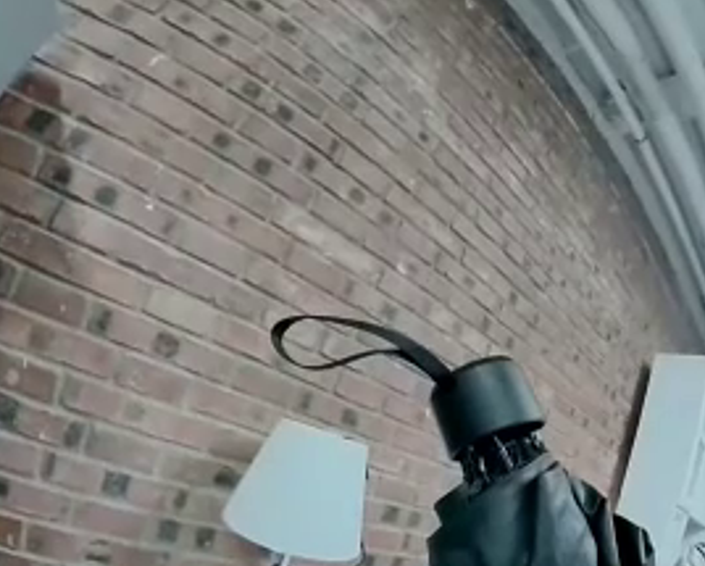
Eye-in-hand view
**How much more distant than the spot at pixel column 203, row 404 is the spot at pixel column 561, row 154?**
about 62.8 cm

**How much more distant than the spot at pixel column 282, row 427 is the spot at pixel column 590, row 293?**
about 73.0 cm

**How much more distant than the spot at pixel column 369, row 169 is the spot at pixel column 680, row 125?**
about 36.2 cm

